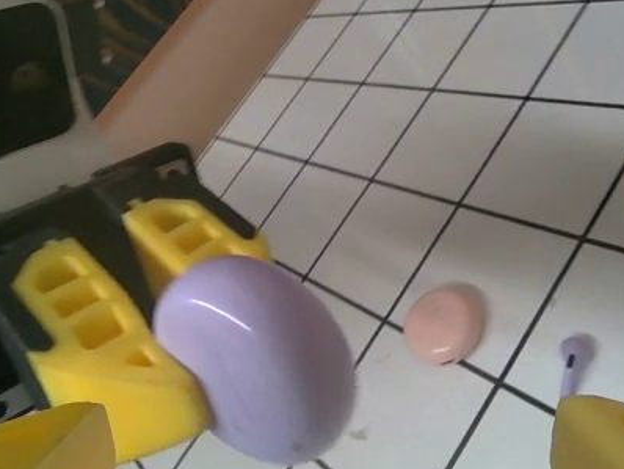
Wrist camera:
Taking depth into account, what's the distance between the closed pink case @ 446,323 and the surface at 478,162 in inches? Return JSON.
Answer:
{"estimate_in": 5.6}
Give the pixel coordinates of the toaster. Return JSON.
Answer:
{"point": null}
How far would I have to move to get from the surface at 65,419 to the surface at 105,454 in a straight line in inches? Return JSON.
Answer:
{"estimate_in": 0.5}
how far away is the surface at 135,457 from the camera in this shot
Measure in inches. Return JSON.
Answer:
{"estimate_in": 5.6}
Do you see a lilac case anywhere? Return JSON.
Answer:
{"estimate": true}
